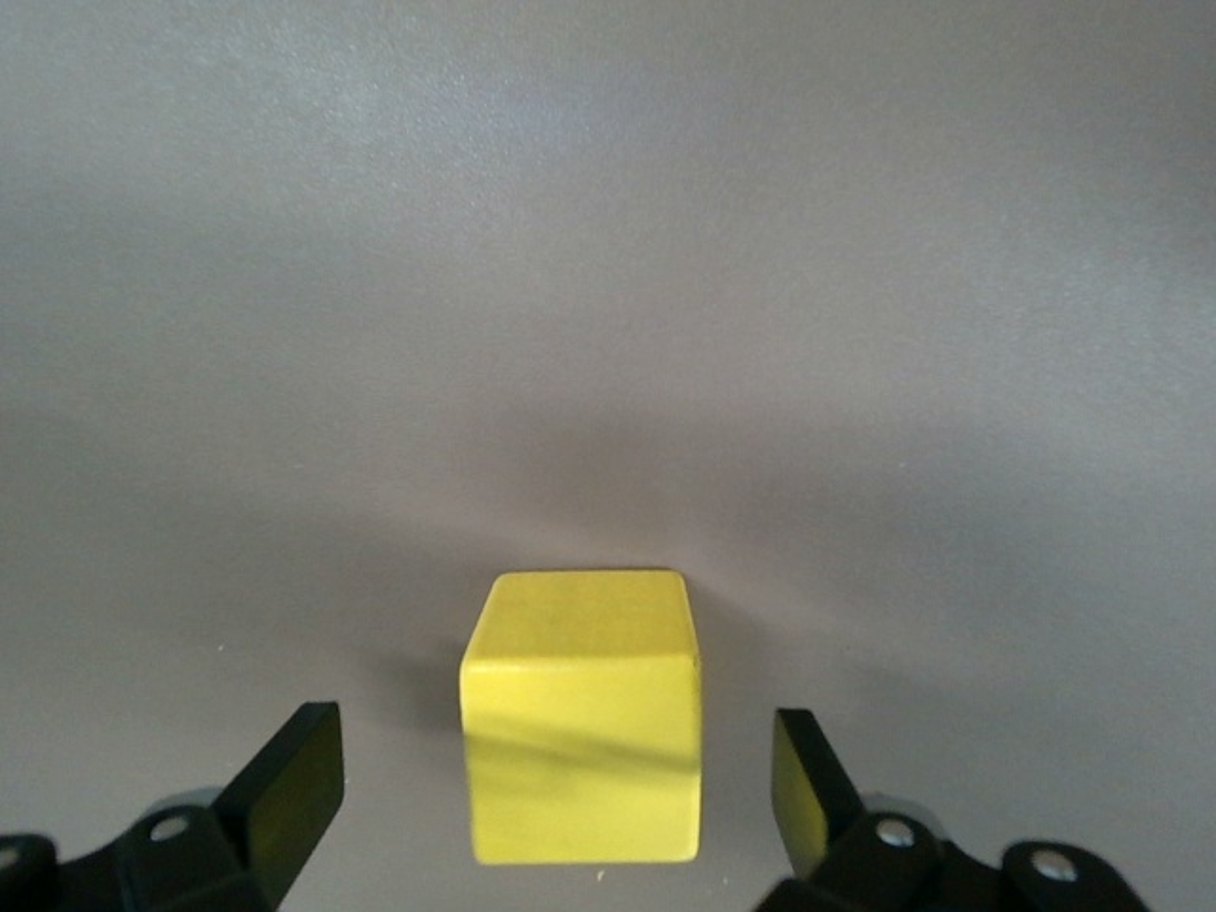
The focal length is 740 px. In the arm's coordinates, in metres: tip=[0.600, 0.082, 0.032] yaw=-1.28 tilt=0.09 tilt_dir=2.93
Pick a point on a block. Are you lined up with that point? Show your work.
Block: at (580, 669)
Spot straight below the gripper: (564, 726)
Gap right in the picture ≈ 0.004 m
Gap up in the picture ≈ 0.018 m
Picture right, in the arm's axes = (cos(yaw), sin(yaw)) = (cos(-1.28), sin(-1.28)) = (0.287, -0.958)
Picture up, in the arm's axes = (-sin(yaw), cos(yaw)) = (0.958, 0.287)
Move = gap right · picture right + gap up · picture up = 0.004 · (0.287, -0.958) + 0.018 · (0.958, 0.287) = (0.018, 0.001) m
Target = tip + move = (0.600, 0.082) + (0.018, 0.001) = (0.618, 0.083) m
Length of the move = √(0.018² + 0.001²) = 0.018 m
Lined up (within 0.02 m)? 0.018 < 0.02, so yes
